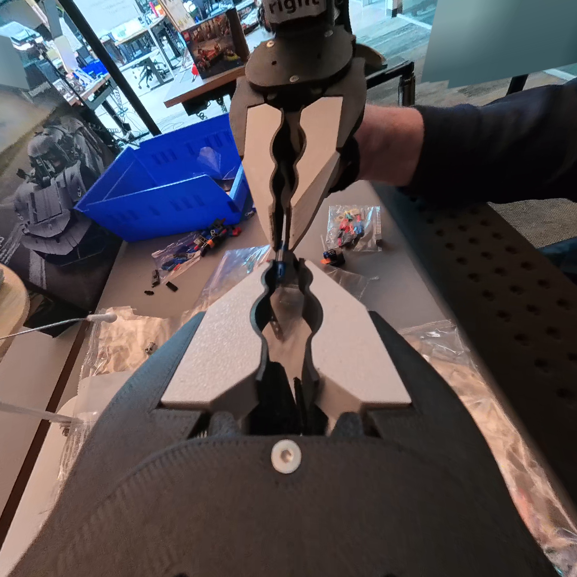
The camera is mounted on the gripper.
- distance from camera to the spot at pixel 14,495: 27 centimeters
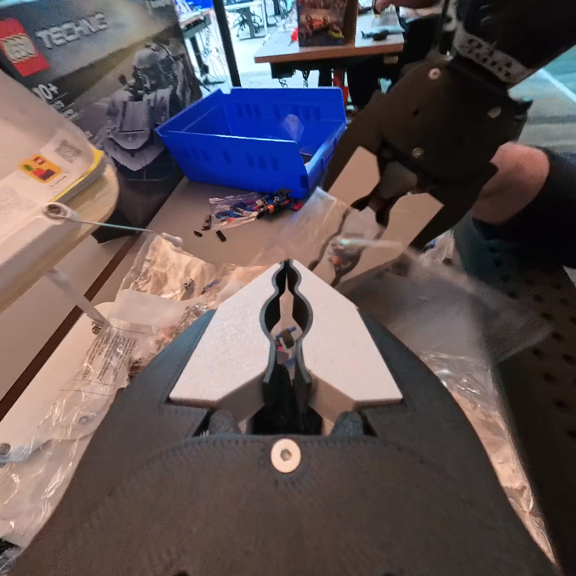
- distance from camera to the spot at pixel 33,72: 27 centimeters
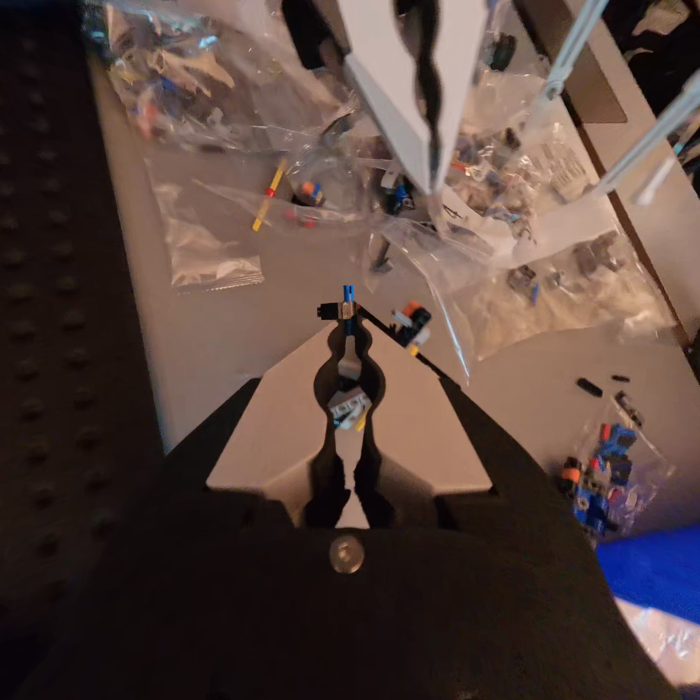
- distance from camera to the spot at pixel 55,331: 16 centimeters
